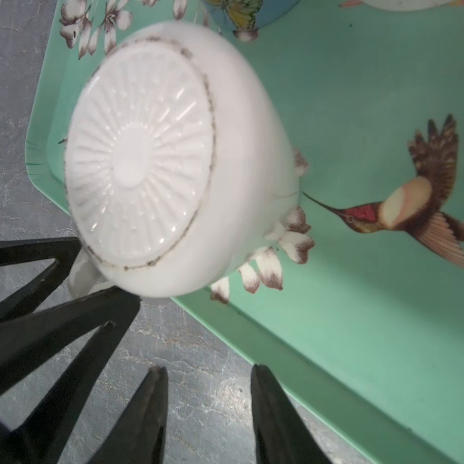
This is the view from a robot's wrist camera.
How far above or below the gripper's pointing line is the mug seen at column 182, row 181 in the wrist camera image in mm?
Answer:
Up 66 mm
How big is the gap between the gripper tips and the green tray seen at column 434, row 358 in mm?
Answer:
101 mm
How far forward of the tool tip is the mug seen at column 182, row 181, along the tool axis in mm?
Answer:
12 mm
